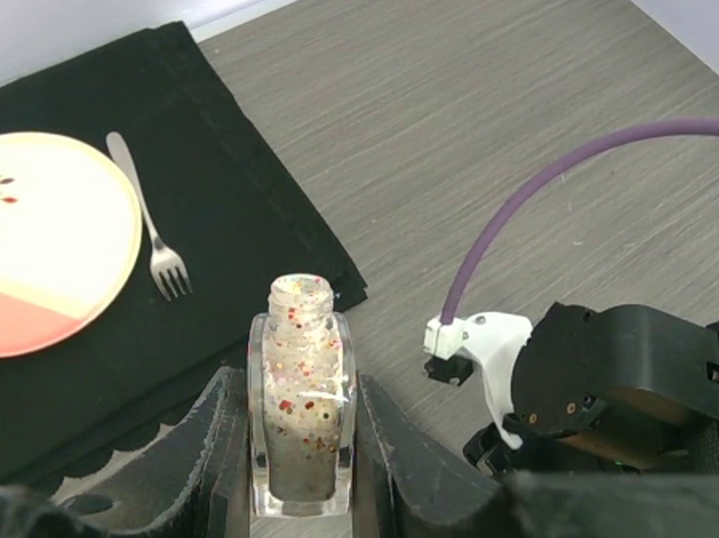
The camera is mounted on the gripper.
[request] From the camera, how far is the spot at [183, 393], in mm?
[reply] 454 mm
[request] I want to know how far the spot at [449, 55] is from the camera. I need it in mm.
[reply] 667 mm
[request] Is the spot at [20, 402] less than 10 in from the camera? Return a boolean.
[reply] False
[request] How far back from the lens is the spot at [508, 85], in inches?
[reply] 25.8 in
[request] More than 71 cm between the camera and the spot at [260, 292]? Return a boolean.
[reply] False
